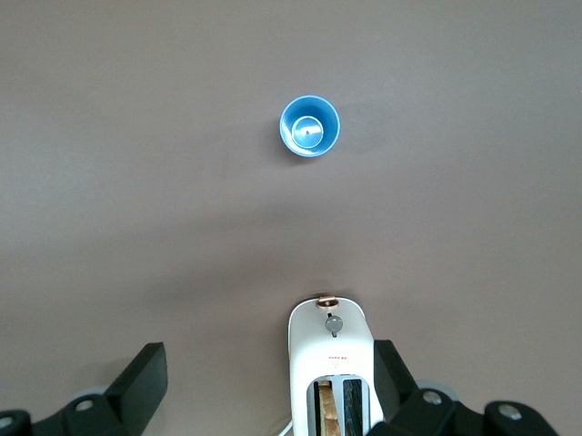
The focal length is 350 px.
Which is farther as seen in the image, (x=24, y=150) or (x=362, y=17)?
(x=24, y=150)

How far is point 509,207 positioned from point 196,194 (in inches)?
21.25

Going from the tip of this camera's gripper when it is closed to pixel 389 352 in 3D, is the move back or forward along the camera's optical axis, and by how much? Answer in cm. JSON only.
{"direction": "back", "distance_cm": 3.1}

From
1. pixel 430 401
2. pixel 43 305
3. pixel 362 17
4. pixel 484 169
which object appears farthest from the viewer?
pixel 43 305

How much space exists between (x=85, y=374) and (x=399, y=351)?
0.603m

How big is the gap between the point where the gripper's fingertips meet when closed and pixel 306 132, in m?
0.446

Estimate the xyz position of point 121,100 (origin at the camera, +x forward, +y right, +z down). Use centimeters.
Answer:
(58.1, -28.6, -19.8)

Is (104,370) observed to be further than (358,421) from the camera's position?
Yes

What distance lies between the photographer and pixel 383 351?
136 mm

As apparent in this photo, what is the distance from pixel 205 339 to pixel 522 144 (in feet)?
2.139

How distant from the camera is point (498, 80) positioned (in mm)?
566

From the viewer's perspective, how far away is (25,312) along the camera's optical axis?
0.651m

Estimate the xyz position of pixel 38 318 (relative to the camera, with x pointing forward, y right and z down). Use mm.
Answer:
(652, -477, 186)

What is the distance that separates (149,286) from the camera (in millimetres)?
638

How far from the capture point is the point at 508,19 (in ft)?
1.803

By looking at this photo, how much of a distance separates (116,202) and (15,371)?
0.400 meters

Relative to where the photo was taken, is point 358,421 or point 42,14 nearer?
point 358,421

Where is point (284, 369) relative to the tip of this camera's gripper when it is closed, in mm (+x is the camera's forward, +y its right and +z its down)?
(499, -6, 224)

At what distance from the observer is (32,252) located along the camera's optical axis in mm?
629

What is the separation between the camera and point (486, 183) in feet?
1.953

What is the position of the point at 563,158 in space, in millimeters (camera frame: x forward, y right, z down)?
(586, 454, -103)

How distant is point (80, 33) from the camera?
56.3cm

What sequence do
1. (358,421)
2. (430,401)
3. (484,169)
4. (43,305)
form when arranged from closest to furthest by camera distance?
(430,401) → (358,421) → (484,169) → (43,305)

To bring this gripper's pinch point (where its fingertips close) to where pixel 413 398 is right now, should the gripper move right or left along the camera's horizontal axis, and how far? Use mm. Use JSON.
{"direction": "right", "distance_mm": 47}

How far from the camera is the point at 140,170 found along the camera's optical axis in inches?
23.66

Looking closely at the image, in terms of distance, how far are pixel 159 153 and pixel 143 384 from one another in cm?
52.9

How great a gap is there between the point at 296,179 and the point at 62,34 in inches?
17.57
